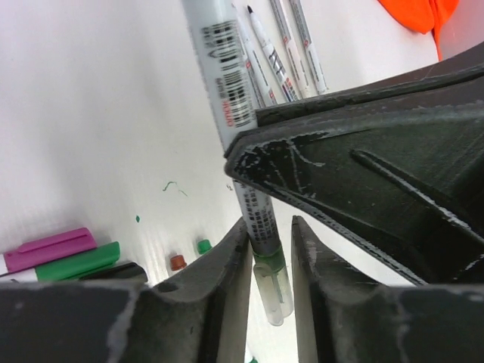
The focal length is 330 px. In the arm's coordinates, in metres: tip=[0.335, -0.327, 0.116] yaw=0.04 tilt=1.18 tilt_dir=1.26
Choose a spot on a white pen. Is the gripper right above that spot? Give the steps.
White pen: at (269, 51)
Where the gripper would land: (271, 223)
Gap right in the image ~ 0.071 m
Gap up in the image ~ 0.157 m
Image right, in the arm's axes = (cos(yaw), sin(yaw)) = (cos(0.04), sin(0.04)) = (0.999, 0.040)
Image up, in the arm's axes = (-sin(yaw), cos(yaw)) = (-0.040, 0.999)
Move = gap right * image right + gap up * image up = 0.071 * (0.999, 0.040) + 0.157 * (-0.040, 0.999) = (0.065, 0.160) m
Target = tip + move = (0.335, -0.327) + (0.065, 0.160) = (0.400, -0.167) m
Length of the move = sqrt(0.065**2 + 0.160**2) = 0.173 m
Lined up (within 0.02 m)? 0.173 >= 0.02, so no
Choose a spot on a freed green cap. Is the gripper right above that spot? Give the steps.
Freed green cap: at (93, 260)
Where the gripper would land: (271, 223)
Gap right in the image ~ -0.054 m
Gap up in the image ~ -0.019 m
Image right, in the arm's axes = (cos(yaw), sin(yaw)) = (cos(0.04), sin(0.04)) = (0.999, 0.040)
Image up, in the arm's axes = (-sin(yaw), cos(yaw)) = (-0.040, 0.999)
Move = gap right * image right + gap up * image up = -0.054 * (0.999, 0.040) + (-0.019) * (-0.040, 0.999) = (-0.053, -0.021) m
Target = tip + move = (0.335, -0.327) + (-0.053, -0.021) = (0.282, -0.348) m
Length of the move = sqrt((-0.053)**2 + (-0.021)**2) = 0.057 m
Lined up (within 0.02 m)? 0.057 >= 0.02, so no
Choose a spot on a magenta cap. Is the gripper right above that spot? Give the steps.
Magenta cap: at (40, 251)
Where the gripper would land: (271, 223)
Gap right in the image ~ -0.080 m
Gap up in the image ~ -0.013 m
Image right, in the arm's axes = (cos(yaw), sin(yaw)) = (cos(0.04), sin(0.04)) = (0.999, 0.040)
Image up, in the arm's axes = (-sin(yaw), cos(yaw)) = (-0.040, 0.999)
Move = gap right * image right + gap up * image up = -0.080 * (0.999, 0.040) + (-0.013) * (-0.040, 0.999) = (-0.079, -0.016) m
Target = tip + move = (0.335, -0.327) + (-0.079, -0.016) = (0.256, -0.343) m
Length of the move = sqrt((-0.079)**2 + (-0.016)**2) = 0.081 m
Lined up (within 0.02 m)? 0.081 >= 0.02, so no
